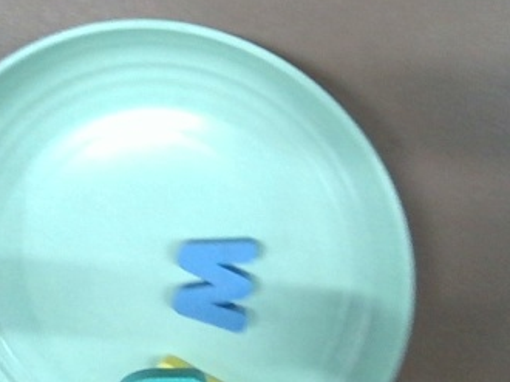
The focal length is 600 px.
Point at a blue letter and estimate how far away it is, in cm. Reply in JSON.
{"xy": [215, 282], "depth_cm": 24.5}
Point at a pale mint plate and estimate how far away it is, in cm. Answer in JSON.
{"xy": [6, 220], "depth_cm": 25.2}
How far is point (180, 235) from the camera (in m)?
0.245
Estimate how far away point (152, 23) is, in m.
0.205
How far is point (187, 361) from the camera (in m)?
0.259
